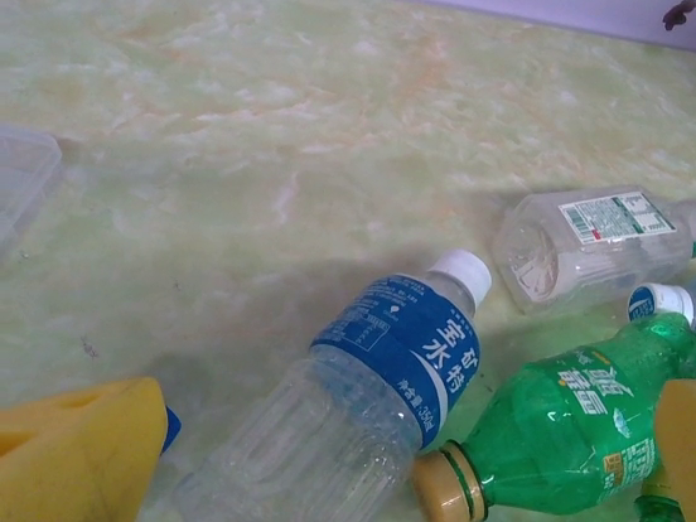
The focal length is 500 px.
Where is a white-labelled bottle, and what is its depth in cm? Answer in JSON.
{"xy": [578, 250], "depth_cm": 25.1}
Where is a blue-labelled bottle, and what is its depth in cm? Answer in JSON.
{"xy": [323, 449], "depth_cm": 16.8}
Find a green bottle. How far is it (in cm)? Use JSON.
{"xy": [561, 439], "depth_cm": 19.5}
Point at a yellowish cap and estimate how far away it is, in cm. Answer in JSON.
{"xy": [444, 499], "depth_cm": 18.9}
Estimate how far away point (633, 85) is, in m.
0.49
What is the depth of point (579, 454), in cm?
19.3
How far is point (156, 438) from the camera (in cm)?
9.1
